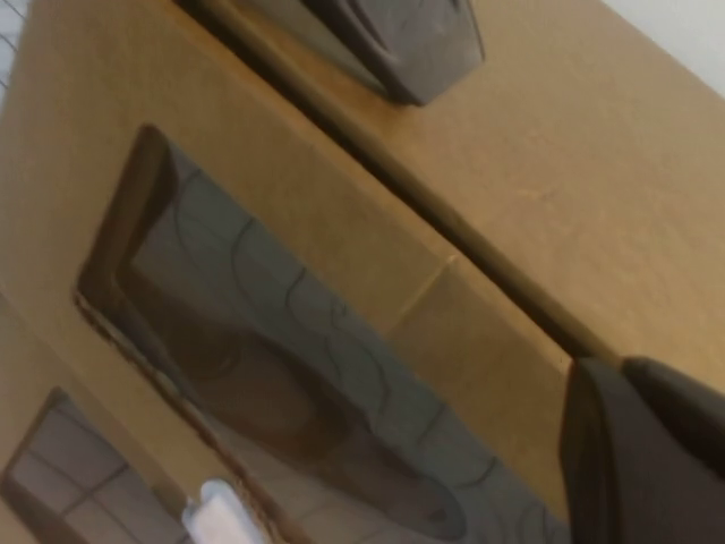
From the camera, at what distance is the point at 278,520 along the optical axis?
0.212 m

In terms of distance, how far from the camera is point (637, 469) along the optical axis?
0.233ft

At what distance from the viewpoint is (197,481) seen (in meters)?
0.222

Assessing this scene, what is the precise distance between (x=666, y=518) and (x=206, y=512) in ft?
0.557

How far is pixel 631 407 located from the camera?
9.0cm

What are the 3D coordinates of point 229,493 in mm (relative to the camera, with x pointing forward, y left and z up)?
(209, 38, -65)

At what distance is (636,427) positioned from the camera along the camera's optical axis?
0.273ft

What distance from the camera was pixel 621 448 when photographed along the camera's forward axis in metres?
0.077

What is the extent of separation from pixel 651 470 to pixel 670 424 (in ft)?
0.063

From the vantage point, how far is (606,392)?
0.095 meters

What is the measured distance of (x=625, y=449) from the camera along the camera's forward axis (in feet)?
0.252

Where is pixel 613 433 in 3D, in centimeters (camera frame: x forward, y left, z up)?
(8.2, -3.1, -1.8)

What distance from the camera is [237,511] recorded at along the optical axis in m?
0.207

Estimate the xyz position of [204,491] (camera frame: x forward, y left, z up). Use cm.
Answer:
(21.2, 4.6, -6.5)
